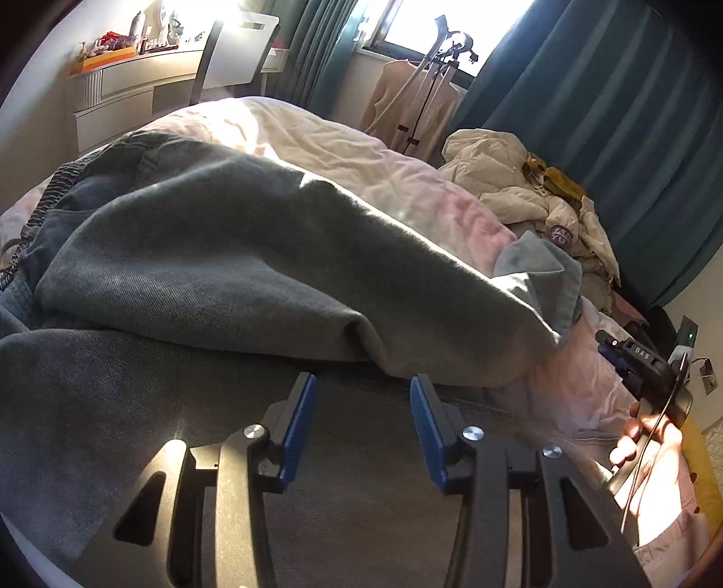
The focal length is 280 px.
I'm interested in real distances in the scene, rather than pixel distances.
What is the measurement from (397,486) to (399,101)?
4.445 feet

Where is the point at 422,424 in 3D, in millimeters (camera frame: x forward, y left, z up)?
(93, -23, -43)

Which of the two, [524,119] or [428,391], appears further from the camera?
[524,119]

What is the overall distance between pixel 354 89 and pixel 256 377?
158.6cm

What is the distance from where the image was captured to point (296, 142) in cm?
33.6

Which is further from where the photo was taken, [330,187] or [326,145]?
[326,145]

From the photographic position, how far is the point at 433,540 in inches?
4.98

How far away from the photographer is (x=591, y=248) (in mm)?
723

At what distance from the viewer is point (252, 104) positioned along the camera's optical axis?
1.186ft

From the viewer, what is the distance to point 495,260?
0.348 meters

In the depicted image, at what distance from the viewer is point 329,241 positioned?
0.172m

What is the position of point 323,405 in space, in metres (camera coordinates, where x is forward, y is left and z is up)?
(0.163, 0.022, -0.061)

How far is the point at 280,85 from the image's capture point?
115.5cm

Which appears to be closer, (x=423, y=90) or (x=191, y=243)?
(x=191, y=243)

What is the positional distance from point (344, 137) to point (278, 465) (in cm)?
44.5

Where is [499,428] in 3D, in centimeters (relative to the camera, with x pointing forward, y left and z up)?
(19.8, -11.9, -10.3)

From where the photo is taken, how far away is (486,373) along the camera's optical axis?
0.187m

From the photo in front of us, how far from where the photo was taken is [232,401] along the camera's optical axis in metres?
0.130

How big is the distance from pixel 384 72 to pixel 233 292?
4.580ft

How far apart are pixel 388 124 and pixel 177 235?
4.226ft

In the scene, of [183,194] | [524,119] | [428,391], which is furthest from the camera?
[524,119]

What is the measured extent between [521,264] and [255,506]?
321 mm

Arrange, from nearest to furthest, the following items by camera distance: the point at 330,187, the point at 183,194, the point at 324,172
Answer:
the point at 183,194 < the point at 330,187 < the point at 324,172
